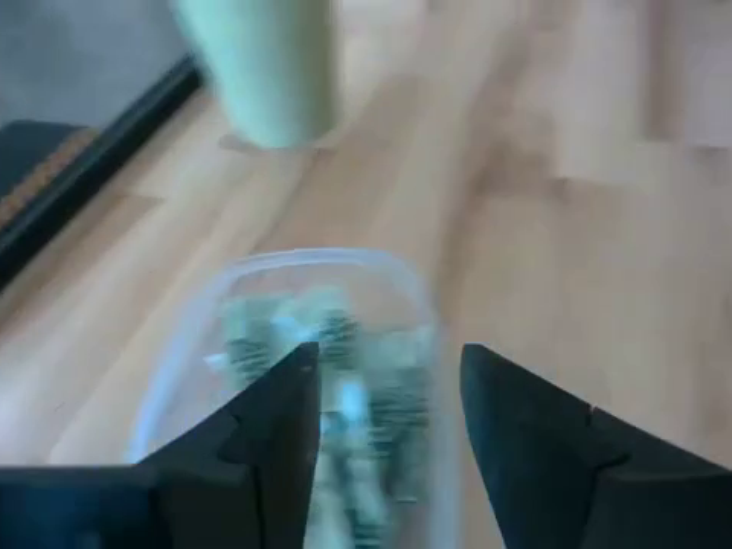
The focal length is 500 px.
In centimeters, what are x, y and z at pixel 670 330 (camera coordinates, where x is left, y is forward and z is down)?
(-12.9, 21.2, 2.4)

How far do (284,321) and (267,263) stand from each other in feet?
0.313

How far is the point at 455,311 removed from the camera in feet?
0.751

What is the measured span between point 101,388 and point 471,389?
0.627ft

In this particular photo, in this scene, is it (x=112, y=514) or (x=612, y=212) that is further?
(x=612, y=212)

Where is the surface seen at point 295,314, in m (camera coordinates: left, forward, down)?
(0.025, 0.172, 0.014)

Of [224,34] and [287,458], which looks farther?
[224,34]

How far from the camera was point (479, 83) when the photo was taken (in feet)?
1.146

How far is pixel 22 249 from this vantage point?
0.276m

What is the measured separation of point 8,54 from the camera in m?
2.606

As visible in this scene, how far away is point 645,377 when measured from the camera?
20.0 centimetres

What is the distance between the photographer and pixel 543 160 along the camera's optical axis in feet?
0.950

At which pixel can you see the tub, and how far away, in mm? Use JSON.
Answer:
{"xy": [311, 330], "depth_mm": 166}

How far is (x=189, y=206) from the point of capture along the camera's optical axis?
296mm

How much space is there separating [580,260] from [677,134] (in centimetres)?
12.0

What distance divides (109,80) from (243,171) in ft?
8.005

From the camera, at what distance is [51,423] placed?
212 mm

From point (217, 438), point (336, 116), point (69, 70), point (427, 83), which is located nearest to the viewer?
point (217, 438)
